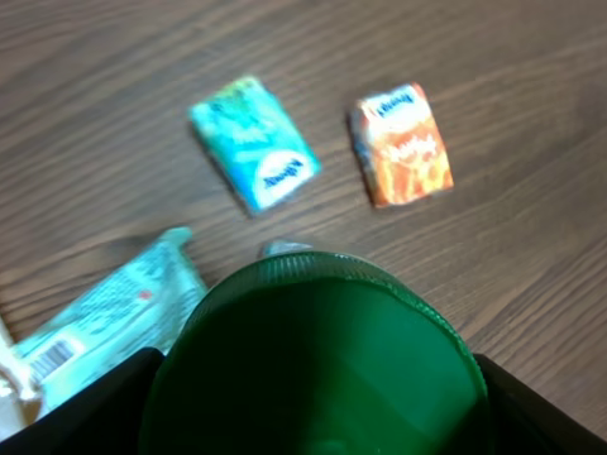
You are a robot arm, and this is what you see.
Operator: From this vantage point, how far off is the surface at column 219, row 143? Reply in plain English.
Robot: The surface at column 219, row 143 sits 24.8 centimetres from the camera.
Operator: the surface at column 116, row 95 vs the surface at column 262, row 418, which is further away
Reply in plain English.
Robot: Of the surface at column 116, row 95 and the surface at column 262, row 418, the one farther from the camera is the surface at column 116, row 95.
Operator: What's the 3D distance the surface at column 262, row 418 to the surface at column 116, row 95? Reply in plain English.
Robot: From the surface at column 262, row 418 to the surface at column 116, row 95 it is 24.7 centimetres.
Operator: Check whether the distance from the camera to the surface at column 546, row 378 is below 20 centimetres.
Robot: Nope
Operator: Estimate how far from the lens the surface at column 318, row 130 is. Reply in plain English.
Robot: The camera is separated from the surface at column 318, row 130 by 28.8 centimetres.
